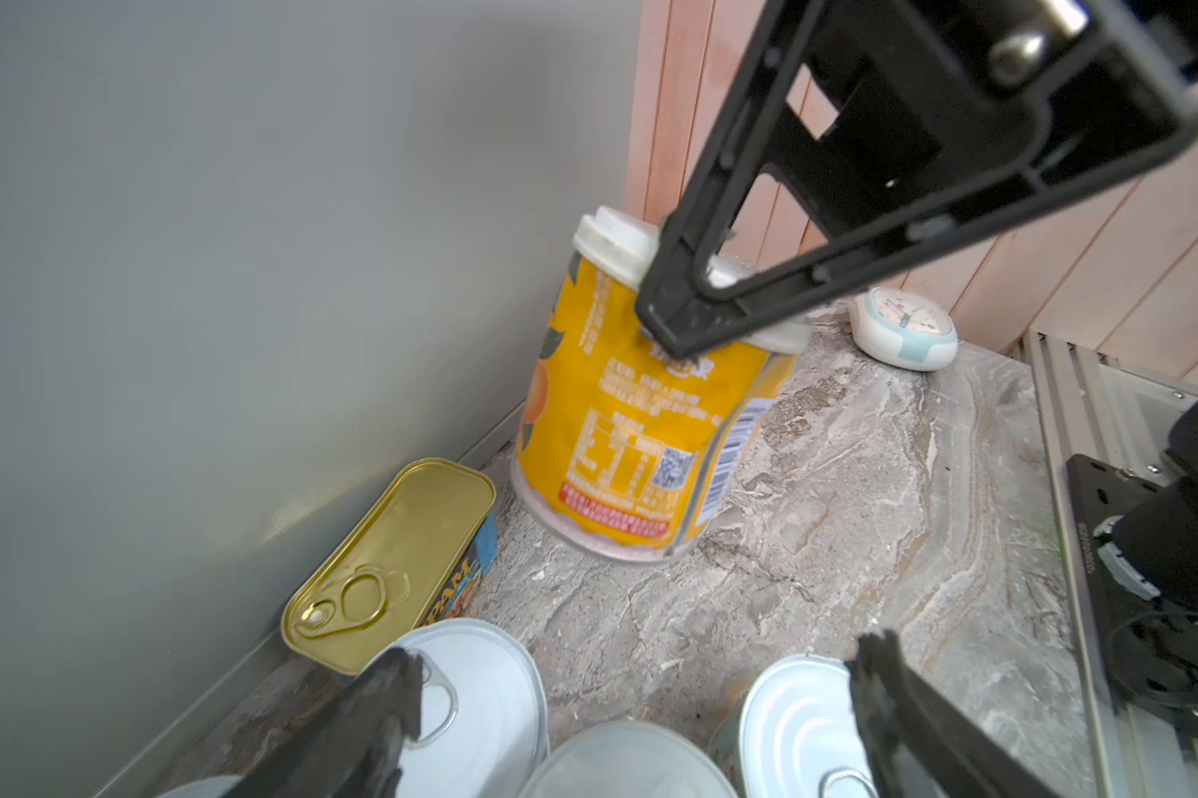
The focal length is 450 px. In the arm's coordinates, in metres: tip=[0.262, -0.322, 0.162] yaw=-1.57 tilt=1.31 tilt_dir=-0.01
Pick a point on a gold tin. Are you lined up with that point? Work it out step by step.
Gold tin: at (373, 592)
Where the gripper would land if lowered vertically: (610, 759)
Offset right in the picture: about -0.105 m
Offset up in the picture: about 0.063 m
Picture right, in the arm's axes = (cos(yaw), sin(yaw)) = (cos(-1.57), sin(-1.57)) = (0.001, -1.000)
Picture up, in the arm's axes = (-sin(yaw), cos(yaw)) = (1.000, 0.001)
Move = offset right * picture right + offset up * picture up = -0.105 * (0.001, -1.000) + 0.063 * (1.000, 0.001) = (0.063, 0.105) m
Goal = tip + move = (0.262, -0.322) + (0.063, 0.105) = (0.325, -0.217) m
Length of the move = sqrt(0.063^2 + 0.105^2) = 0.122 m
Lined up (within 0.02 m)? 0.122 >= 0.02, so no
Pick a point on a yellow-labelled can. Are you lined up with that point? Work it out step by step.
Yellow-labelled can: at (637, 427)
Where the gripper would land if lowered vertically: (610, 759)
Offset right in the picture: about 0.001 m
Offset up in the picture: about 0.038 m
Picture right, in the arm's axes = (cos(yaw), sin(yaw)) = (cos(-1.57), sin(-1.57)) = (0.001, -1.000)
Picture up, in the arm's axes = (-sin(yaw), cos(yaw)) = (1.000, 0.001)
Move = offset right * picture right + offset up * picture up = 0.001 * (0.001, -1.000) + 0.038 * (1.000, 0.001) = (0.038, -0.001) m
Goal = tip + move = (0.262, -0.322) + (0.038, -0.001) = (0.300, -0.323) m
Length of the move = sqrt(0.038^2 + (-0.001)^2) = 0.038 m
Lined up (within 0.02 m)? 0.038 >= 0.02, so no
